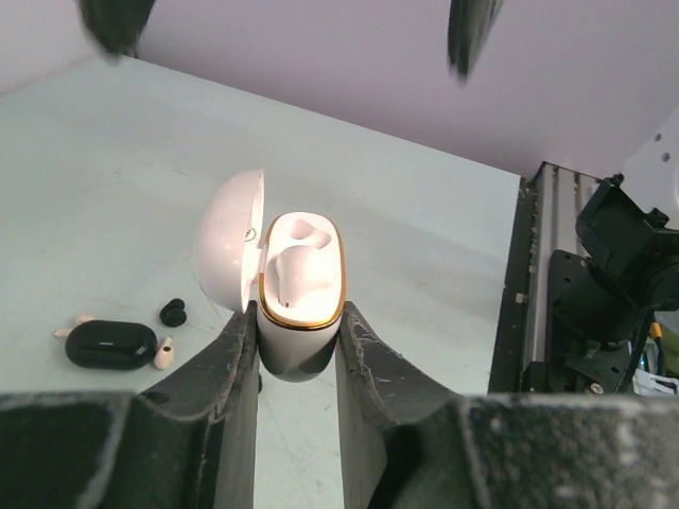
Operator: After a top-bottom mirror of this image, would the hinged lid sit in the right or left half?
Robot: left
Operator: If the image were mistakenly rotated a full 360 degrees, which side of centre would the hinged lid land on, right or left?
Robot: left
